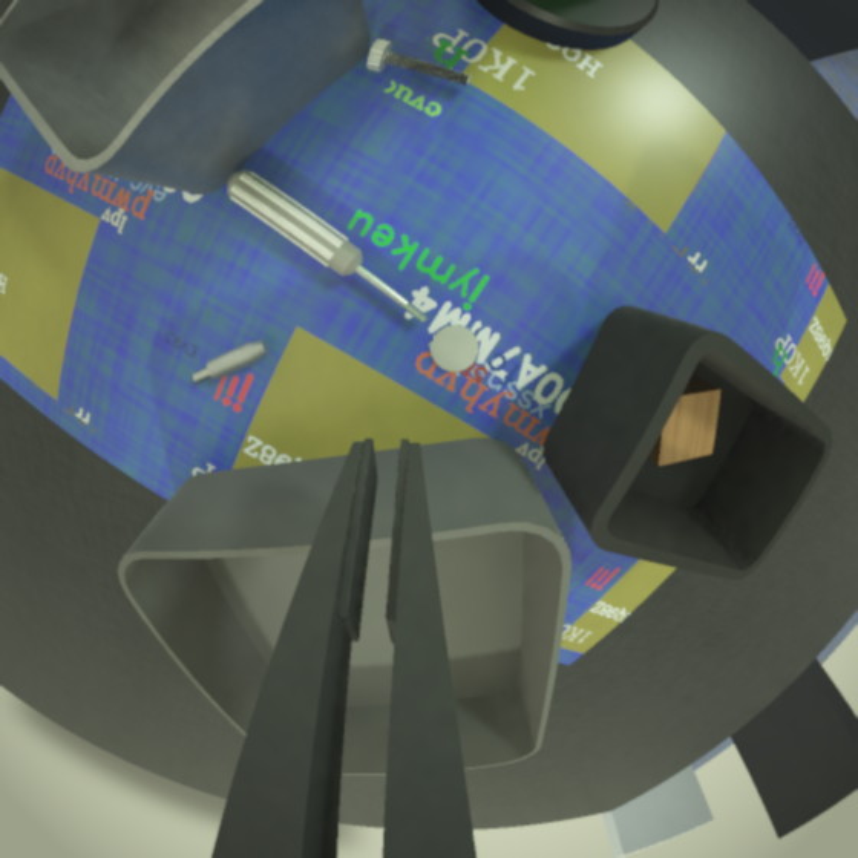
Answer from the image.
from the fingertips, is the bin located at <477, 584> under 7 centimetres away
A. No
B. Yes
A

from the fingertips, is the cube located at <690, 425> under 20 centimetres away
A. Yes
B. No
A

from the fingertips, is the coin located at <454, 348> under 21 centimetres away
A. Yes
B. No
A

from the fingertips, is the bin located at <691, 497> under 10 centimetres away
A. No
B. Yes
A

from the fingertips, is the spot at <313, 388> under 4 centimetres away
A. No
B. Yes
A

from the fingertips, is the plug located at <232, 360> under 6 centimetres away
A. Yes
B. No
B

